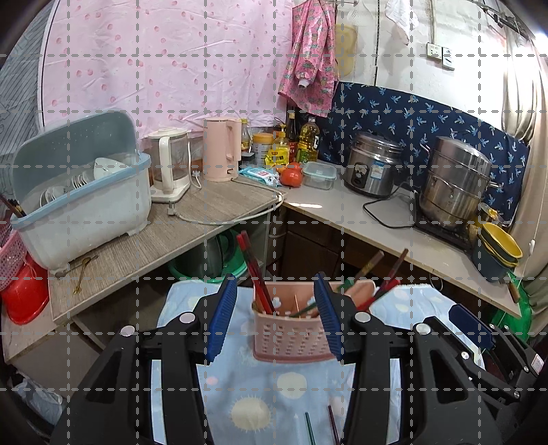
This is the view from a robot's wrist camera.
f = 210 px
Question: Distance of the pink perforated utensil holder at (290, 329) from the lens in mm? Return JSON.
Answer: {"value_mm": 255}

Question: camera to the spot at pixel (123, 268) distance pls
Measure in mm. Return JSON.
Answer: {"value_mm": 370}

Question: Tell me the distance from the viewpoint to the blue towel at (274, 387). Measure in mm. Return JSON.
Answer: {"value_mm": 264}

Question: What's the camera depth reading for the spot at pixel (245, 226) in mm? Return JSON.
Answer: {"value_mm": 891}

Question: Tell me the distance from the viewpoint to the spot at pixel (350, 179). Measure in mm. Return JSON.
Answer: {"value_mm": 881}

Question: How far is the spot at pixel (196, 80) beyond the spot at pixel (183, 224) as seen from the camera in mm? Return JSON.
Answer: {"value_mm": 103}

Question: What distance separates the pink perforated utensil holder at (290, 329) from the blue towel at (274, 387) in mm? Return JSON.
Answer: {"value_mm": 126}

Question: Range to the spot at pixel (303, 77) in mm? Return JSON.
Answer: {"value_mm": 857}

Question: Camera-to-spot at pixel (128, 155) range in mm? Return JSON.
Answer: {"value_mm": 483}

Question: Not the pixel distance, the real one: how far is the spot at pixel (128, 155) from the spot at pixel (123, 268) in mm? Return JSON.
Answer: {"value_mm": 329}

